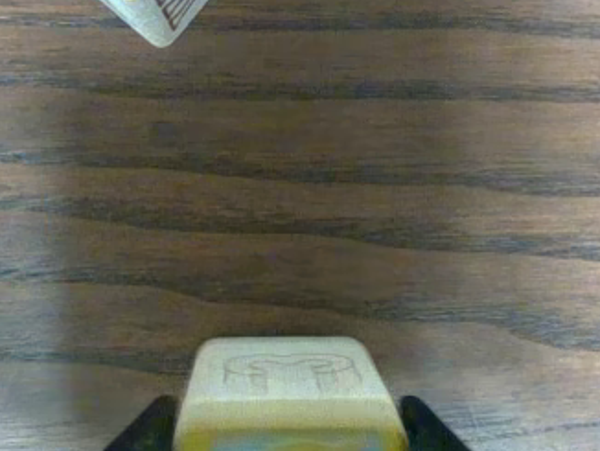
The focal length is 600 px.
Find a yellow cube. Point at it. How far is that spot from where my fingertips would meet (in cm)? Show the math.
Where the fingertips would meet: pixel (274, 431), depth ≈ 9.5 cm
Yellow cube: pixel (289, 440), depth ≈ 7.4 cm
Ahead = object depth - fingertip depth = 7.4 - 9.5 = -2.1 cm
Right of the fingertips ≈ 0.2 cm
Down from the fingertips ≈ -0.6 cm
Total distance = √(ahead² + right² + down²) = √((-2.1)² + 0.2² + (-0.6)²) = 2.2 cm
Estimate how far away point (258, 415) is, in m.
0.076
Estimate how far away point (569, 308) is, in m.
0.112
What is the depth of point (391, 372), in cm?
11.0
